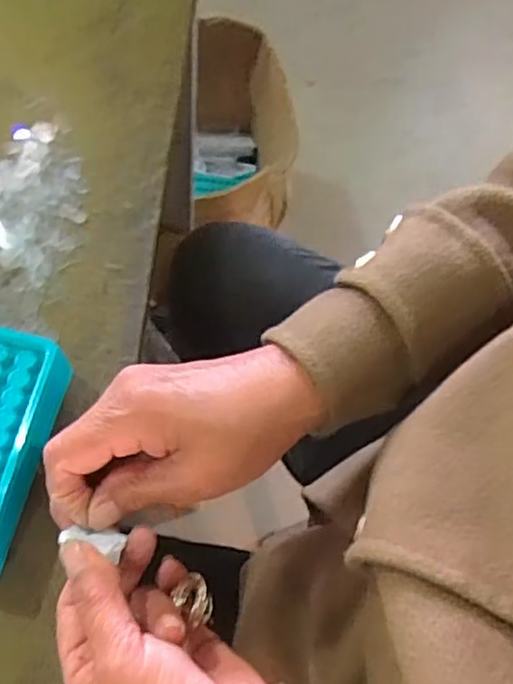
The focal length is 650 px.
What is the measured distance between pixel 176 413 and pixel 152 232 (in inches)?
6.84

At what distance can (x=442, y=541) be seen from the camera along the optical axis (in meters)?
0.238

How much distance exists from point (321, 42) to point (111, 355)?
121.6 cm

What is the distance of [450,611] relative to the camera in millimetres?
219

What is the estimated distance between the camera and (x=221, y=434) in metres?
0.277

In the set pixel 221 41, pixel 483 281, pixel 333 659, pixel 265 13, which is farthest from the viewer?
pixel 265 13

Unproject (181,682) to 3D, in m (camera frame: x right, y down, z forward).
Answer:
(-0.029, 0.136, 0.239)

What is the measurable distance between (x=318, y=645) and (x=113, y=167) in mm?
325

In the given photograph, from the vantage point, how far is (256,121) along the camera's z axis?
1.147 meters

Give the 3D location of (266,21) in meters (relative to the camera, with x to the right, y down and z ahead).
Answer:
(0.008, -0.597, 1.416)

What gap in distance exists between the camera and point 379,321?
0.304m

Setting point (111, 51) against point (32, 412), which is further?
point (111, 51)

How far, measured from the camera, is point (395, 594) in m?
0.234

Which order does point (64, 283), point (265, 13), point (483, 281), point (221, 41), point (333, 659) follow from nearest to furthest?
1. point (483, 281)
2. point (333, 659)
3. point (64, 283)
4. point (221, 41)
5. point (265, 13)

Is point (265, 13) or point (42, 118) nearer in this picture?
point (42, 118)

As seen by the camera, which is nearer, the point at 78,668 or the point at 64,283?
the point at 78,668

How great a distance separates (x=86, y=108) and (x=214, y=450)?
279 millimetres

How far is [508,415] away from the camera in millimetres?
265

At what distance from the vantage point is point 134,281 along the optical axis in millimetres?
402

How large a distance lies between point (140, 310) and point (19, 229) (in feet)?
0.300

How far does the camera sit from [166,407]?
0.892 ft

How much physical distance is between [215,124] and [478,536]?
3.401 feet

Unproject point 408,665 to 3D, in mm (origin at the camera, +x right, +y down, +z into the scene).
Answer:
(52, 110, 213)
